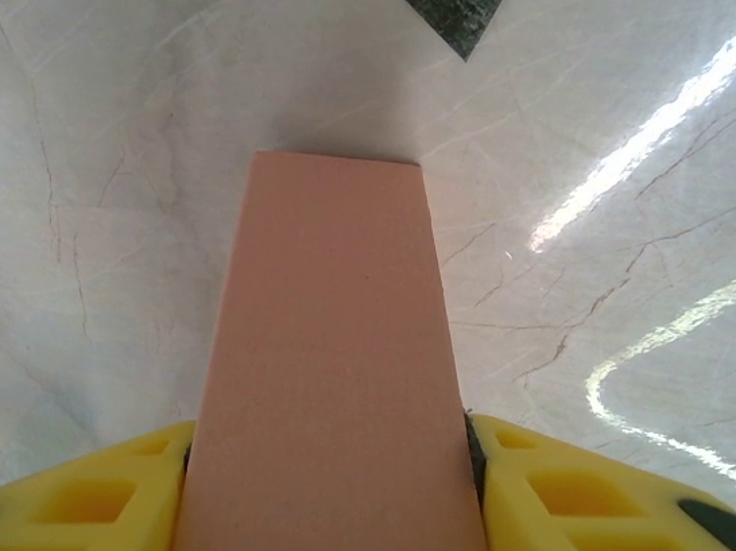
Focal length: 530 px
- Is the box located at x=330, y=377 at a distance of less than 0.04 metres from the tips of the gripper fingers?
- Yes
